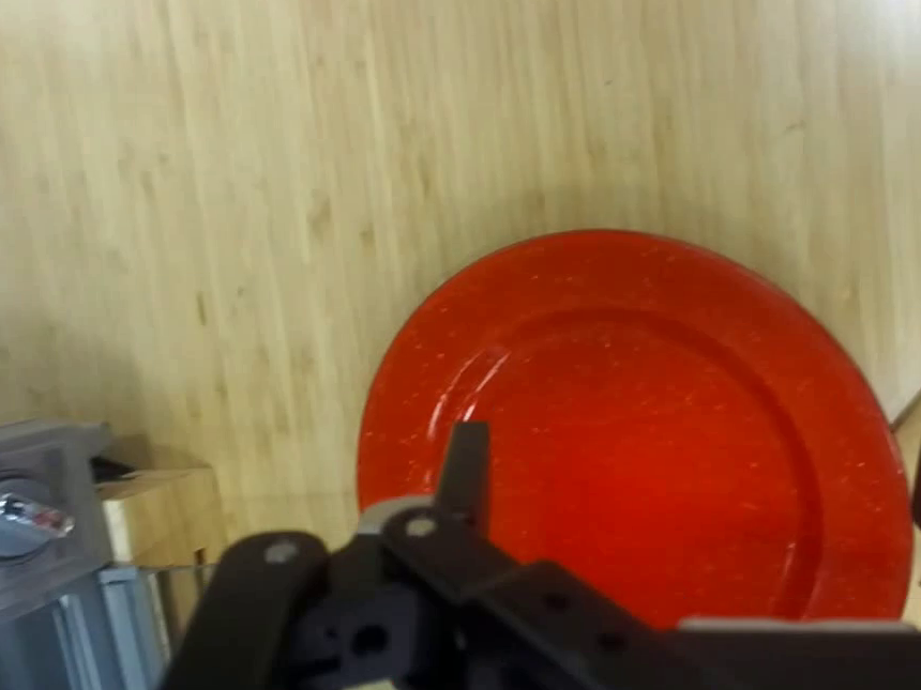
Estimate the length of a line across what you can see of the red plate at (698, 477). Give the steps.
Real span ≈ 24.2 cm
Edge pixels: (405, 326), (911, 532)
Apparent span = √((911 − 405)² + (532 − 326)²) = 546 px
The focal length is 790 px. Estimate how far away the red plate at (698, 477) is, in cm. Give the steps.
Distance from the camera = focal length × real span / apparent span = 790 × 24.2 / 546 = 35.0 cm
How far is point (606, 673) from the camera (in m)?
0.080
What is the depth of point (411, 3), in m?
0.382
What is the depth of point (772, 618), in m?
0.353
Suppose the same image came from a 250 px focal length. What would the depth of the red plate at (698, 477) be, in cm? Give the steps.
Distance from the camera = focal length × real span / apparent span = 250 × 24.2 / 546 = 11.1 cm
